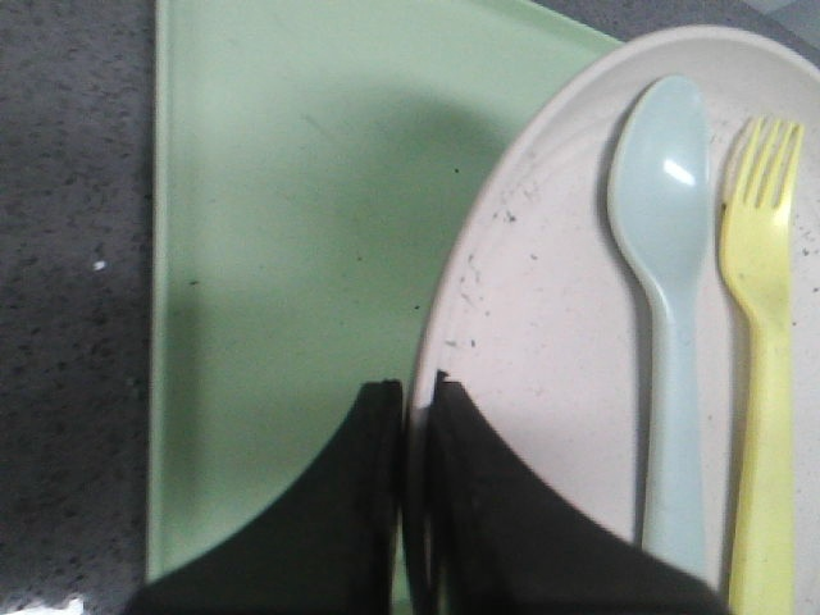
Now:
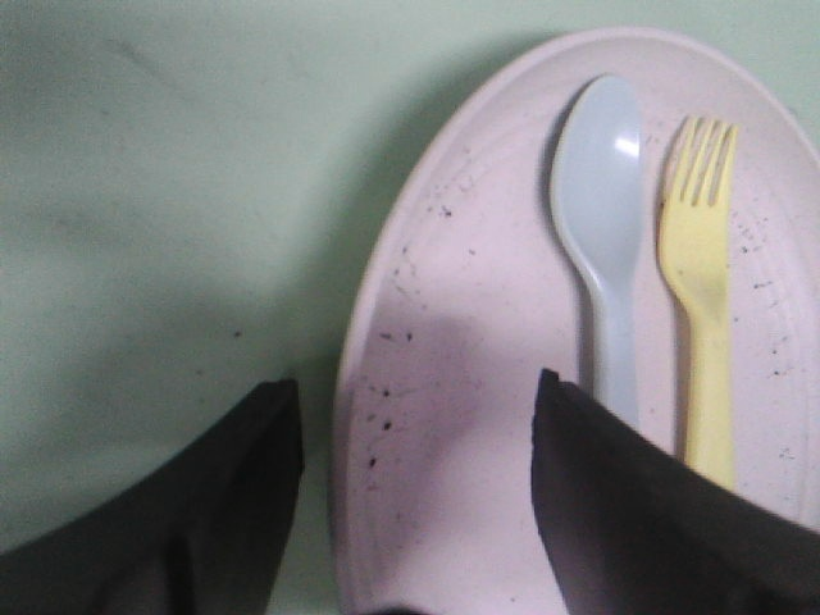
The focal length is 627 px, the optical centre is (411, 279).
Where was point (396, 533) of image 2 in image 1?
hidden
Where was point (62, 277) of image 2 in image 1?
[276, 223]
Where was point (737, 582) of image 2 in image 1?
on the gripper
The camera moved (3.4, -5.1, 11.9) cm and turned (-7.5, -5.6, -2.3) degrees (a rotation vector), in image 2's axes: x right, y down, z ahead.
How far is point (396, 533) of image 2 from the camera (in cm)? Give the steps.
Match in image 1: hidden, so can't triangulate
Estimated depth ≈ 13.6 cm
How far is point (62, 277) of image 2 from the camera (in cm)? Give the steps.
Match in image 1: (276, 223)
Lens distortion: small
Without the rotation = (276, 223) rotated by (7.5, 5.6, 2.3) degrees = (341, 136)
Disparity in x = 341 - 62 = 279 px
Pixels from centre = 341 - 411 = -70 px
Depth = (focal length · move right - pixels from centre · move ahead) / disparity = (627 · 3.4 - (-70) · 11.9) / 279 = (2131.8 - (-833)) / 279 = 2964.8 / 279 = 10.6 cm
